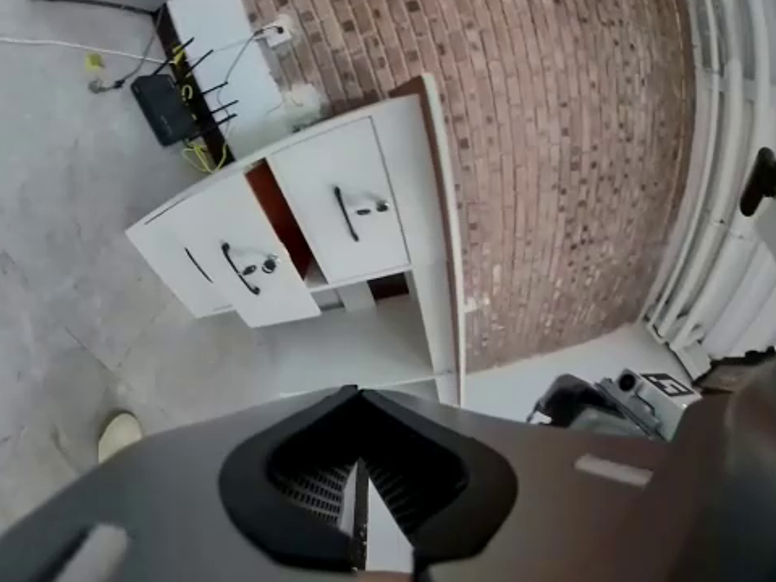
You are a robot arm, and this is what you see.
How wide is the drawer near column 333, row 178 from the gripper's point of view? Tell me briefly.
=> 18.1 centimeters
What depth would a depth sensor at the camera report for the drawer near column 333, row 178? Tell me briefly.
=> Roughly 40.6 centimeters.
